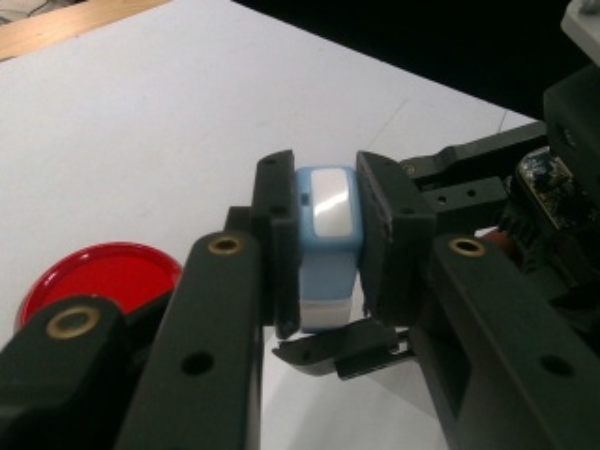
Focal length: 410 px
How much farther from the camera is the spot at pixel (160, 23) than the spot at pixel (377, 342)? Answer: 30.4 centimetres
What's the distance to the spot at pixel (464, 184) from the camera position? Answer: 14.3 centimetres
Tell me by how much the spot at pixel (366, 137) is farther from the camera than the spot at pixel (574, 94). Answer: 25.0 centimetres
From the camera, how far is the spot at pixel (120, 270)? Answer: 20.7 centimetres
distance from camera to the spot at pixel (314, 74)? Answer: 41.2 centimetres
